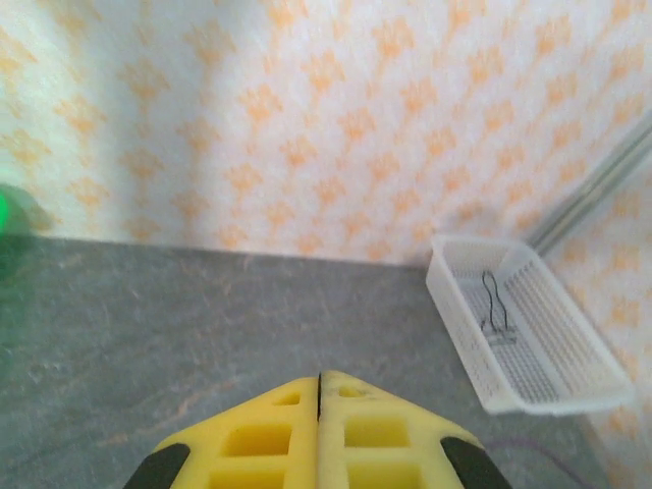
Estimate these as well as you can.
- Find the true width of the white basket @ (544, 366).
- approximately 35.1 centimeters
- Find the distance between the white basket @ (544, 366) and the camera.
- approximately 74.8 centimeters
